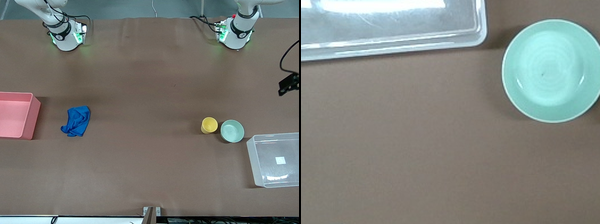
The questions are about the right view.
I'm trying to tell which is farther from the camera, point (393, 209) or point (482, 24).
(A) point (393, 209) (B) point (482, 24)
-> A
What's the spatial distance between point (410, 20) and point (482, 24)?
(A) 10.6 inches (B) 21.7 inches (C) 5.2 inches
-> C
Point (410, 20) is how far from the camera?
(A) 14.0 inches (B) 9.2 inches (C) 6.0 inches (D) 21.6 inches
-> D
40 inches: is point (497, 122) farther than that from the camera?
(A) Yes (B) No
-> B
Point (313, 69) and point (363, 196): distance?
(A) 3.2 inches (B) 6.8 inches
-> B
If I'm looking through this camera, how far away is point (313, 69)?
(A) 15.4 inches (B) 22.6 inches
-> B
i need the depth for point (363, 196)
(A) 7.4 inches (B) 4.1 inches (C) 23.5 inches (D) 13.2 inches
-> C
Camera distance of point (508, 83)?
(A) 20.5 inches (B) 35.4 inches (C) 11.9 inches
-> A
